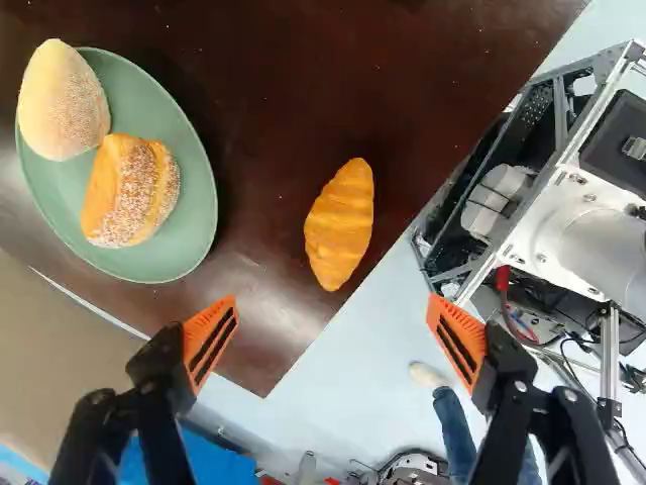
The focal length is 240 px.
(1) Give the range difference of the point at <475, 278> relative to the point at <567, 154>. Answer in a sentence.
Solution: Behind the point at <567, 154>, at a greater camera distance, sits the point at <475, 278>, by 10cm.
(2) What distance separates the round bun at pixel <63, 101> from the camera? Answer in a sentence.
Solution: From the look of it, the round bun at pixel <63, 101> is 21cm from the camera.
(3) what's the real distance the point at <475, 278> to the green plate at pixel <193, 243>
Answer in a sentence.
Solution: The Euclidean distance from the point at <475, 278> to the green plate at pixel <193, 243> measures 50cm.
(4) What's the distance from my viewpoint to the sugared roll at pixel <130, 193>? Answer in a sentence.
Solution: From the viewpoint of this photo, the sugared roll at pixel <130, 193> is 22cm away.
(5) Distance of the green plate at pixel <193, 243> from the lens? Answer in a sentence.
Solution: Along the camera's viewing axis, the green plate at pixel <193, 243> is 29cm out.
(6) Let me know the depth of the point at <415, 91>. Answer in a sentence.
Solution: From the viewpoint of this photo, the point at <415, 91> is 21cm away.
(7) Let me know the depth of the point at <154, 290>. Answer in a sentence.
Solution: Measured from the camera, the point at <154, 290> is 34cm away.
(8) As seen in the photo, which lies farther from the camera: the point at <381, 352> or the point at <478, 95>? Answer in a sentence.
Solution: Of the point at <381, 352> and the point at <478, 95>, the camera is farther from the point at <381, 352>.
